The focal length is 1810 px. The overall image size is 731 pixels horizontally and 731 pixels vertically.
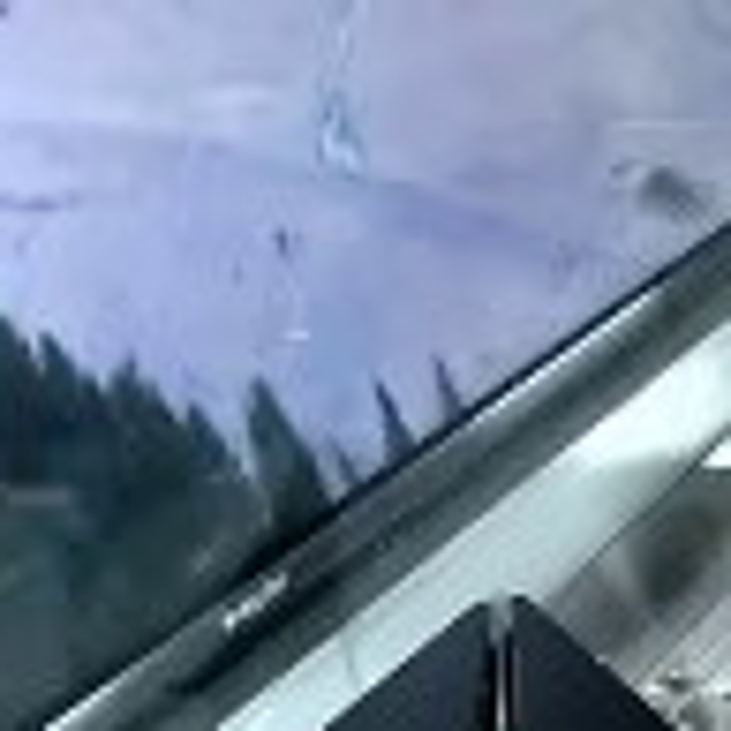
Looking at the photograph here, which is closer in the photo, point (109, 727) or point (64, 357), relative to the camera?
point (109, 727)

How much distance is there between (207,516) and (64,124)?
0.398 ft

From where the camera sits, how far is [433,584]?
597 millimetres

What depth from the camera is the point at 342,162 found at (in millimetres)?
587

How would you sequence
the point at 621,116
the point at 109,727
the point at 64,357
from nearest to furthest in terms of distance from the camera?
the point at 109,727, the point at 64,357, the point at 621,116

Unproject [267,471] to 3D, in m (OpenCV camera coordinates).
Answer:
(-0.030, 0.032, 0.557)

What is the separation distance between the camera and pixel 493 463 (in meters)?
0.630

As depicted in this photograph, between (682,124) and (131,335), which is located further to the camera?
(682,124)

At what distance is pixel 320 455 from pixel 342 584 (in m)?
0.041

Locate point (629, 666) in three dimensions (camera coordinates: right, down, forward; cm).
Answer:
(9.7, 11.1, 65.9)

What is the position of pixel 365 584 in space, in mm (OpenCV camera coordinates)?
(0, 70, 580)

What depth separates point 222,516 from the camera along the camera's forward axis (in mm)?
544

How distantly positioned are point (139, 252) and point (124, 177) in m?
0.022

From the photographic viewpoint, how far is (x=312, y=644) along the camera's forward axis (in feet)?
1.839

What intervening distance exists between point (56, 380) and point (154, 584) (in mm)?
67

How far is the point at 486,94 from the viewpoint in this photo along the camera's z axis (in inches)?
25.19

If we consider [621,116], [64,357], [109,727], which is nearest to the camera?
[109,727]

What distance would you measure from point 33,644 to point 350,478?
0.417 ft

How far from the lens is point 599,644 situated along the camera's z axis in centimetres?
65.4

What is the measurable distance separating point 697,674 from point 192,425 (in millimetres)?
235

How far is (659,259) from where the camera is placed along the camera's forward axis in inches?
27.85

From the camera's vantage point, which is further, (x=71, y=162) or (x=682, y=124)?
(x=682, y=124)

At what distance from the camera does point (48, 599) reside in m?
0.499
